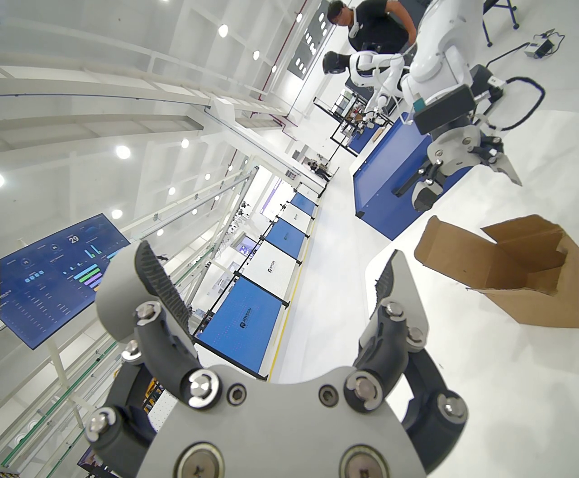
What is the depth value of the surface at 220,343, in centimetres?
Maybe 289.9 centimetres.
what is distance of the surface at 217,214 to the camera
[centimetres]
About 749.7 centimetres.
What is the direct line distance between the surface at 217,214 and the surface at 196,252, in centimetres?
~150.8 centimetres
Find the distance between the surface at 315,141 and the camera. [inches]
I'd say 306.8 inches.
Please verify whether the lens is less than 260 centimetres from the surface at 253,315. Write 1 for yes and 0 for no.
0
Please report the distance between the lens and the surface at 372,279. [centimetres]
67.2 centimetres.
